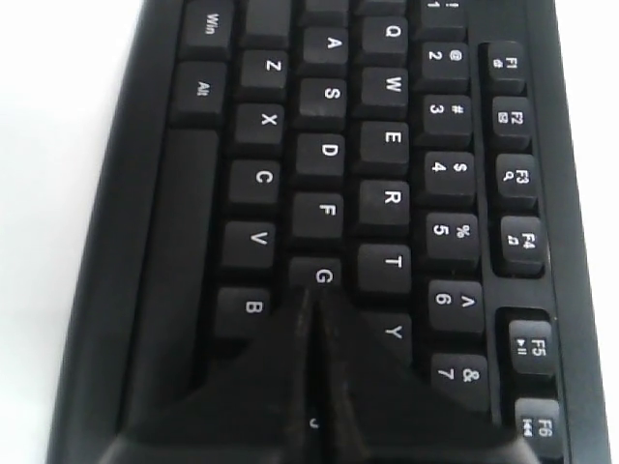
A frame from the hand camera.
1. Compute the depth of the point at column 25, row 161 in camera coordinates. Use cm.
~16.1 centimeters.
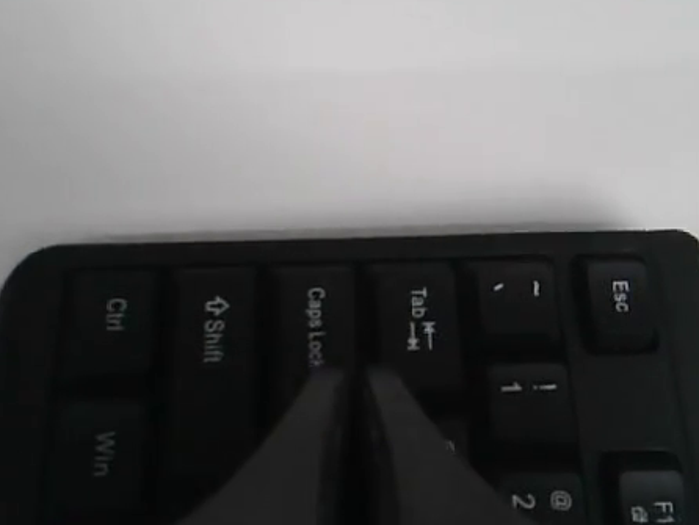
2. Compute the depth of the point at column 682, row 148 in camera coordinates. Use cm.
~18.0 centimeters.
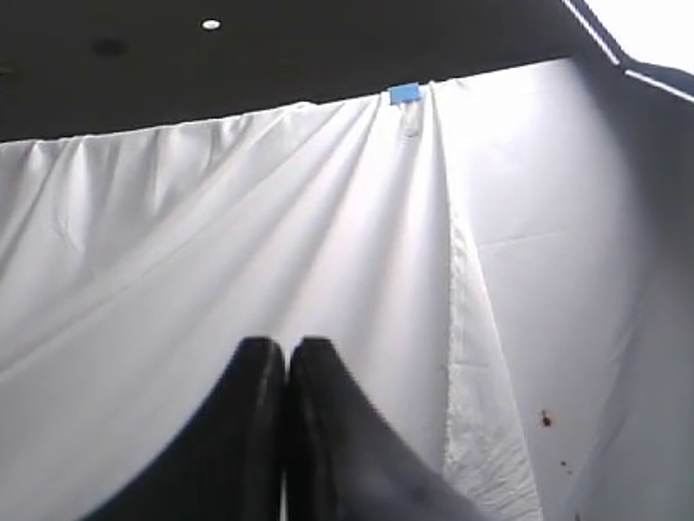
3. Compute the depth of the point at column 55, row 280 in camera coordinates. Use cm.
~132.9 centimeters.
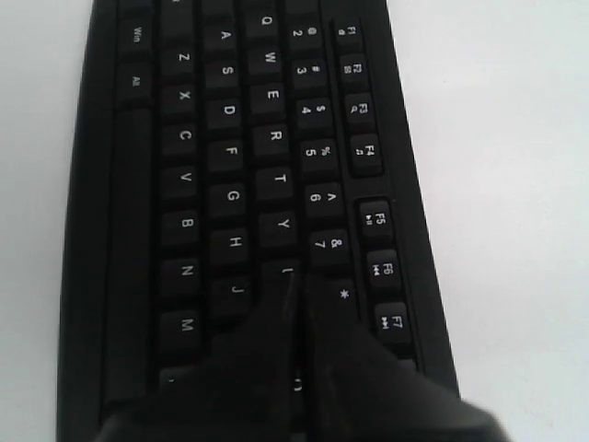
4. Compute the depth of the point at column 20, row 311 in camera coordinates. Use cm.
~18.7 centimeters.
